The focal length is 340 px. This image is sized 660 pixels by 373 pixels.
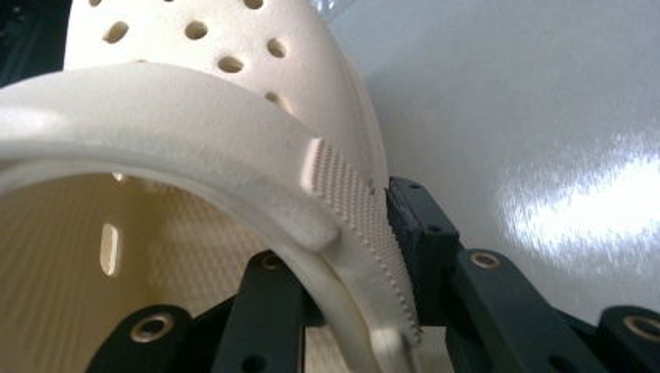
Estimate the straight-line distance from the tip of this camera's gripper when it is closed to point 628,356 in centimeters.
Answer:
7.4

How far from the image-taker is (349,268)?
0.07 m

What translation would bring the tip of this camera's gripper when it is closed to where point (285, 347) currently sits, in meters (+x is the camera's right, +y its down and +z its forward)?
(-0.016, 0.018, -0.060)

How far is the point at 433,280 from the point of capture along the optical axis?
77 mm

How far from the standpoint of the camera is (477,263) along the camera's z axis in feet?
0.23

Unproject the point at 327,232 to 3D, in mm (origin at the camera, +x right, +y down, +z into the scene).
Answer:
(0, 8, 61)

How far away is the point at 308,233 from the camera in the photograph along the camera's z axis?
0.197ft

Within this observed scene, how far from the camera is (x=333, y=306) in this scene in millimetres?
69

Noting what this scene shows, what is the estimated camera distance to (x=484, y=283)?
65 mm

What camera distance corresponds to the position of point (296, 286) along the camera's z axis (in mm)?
67

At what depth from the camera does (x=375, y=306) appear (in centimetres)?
6.7

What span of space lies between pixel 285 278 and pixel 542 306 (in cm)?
4.7

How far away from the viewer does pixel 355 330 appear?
70mm

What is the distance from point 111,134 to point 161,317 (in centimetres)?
3.3

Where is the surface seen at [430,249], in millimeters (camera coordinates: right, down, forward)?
(23, 14, 75)

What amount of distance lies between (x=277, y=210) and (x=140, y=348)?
0.101 ft

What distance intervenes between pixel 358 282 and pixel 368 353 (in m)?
0.02

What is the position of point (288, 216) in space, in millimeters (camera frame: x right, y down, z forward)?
(-7, 5, 59)

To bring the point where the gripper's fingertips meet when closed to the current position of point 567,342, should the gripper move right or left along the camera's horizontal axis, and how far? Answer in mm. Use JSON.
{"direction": "right", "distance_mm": 27}

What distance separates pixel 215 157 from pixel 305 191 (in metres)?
0.02
